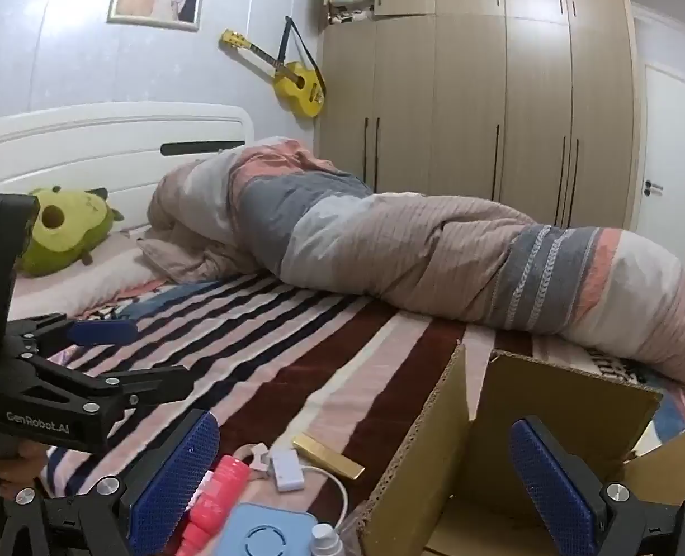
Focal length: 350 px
Let me know the depth of pixel <225, 108>.
a: 2.475 m b: 1.494 m
b
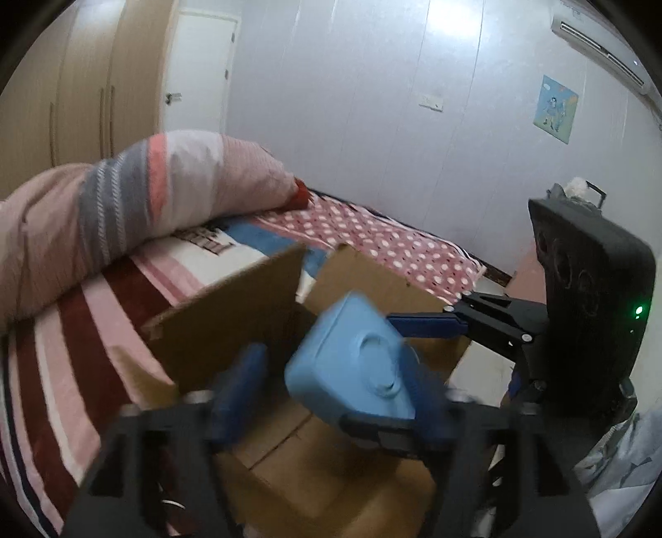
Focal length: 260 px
Let me know the depth of pixel <456, 93>.
a: 0.799 m b: 2.640 m c: 1.773 m d: 1.191 m
d
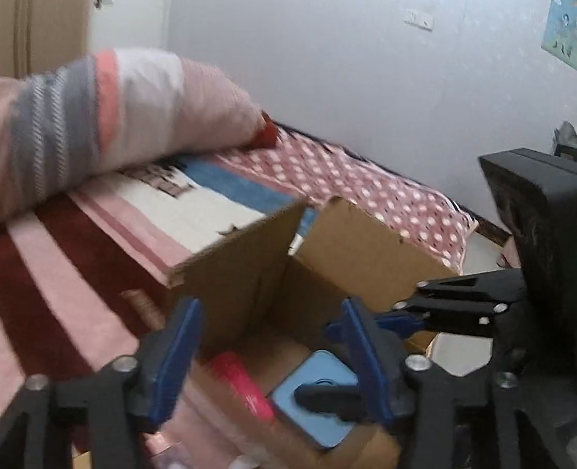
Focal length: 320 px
Let me know the depth of pixel <96, 338>.
a: 0.282 m b: 0.429 m c: 0.653 m
a
